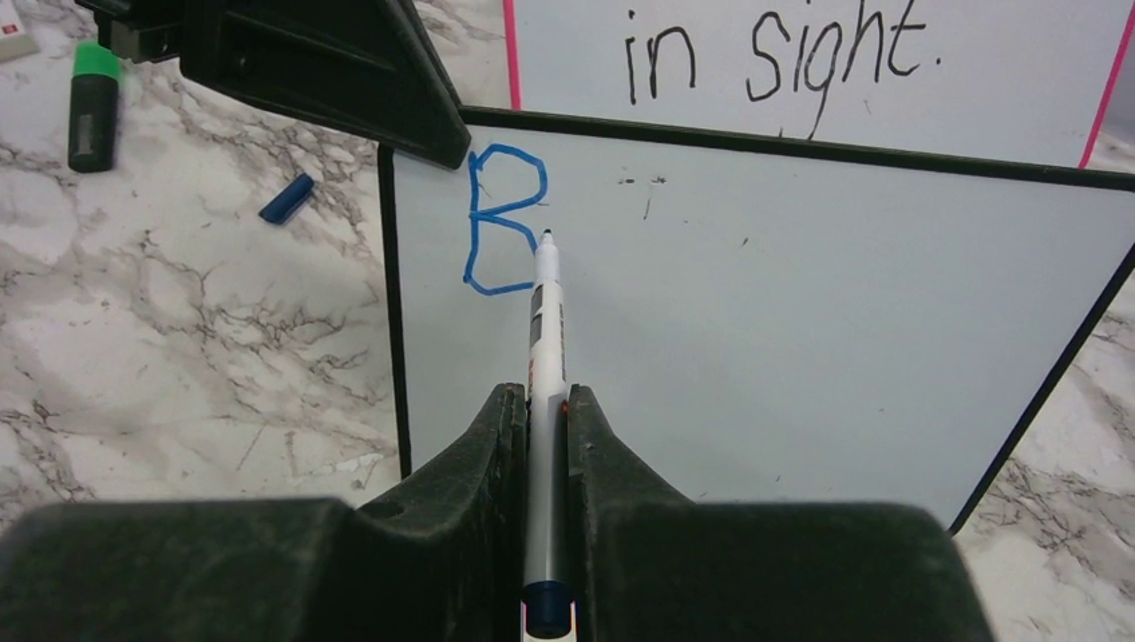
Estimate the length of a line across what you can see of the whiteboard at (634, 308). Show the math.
Physical size ≈ 29.6 cm
Edge pixels: (389, 283), (1072, 354)
Size in pixels = √((1072 - 389)² + (354 - 283)²) = 687 px
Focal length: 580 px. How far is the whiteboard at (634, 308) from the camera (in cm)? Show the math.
Distance = focal length × physical size / size in pixels = 580 × 29.6 / 687 = 25.0 cm
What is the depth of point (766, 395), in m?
0.267
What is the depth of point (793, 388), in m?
0.264
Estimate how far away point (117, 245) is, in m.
0.369
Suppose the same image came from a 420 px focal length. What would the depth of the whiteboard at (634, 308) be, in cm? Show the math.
Distance = focal length × physical size / size in pixels = 420 × 29.6 / 687 = 18.1 cm
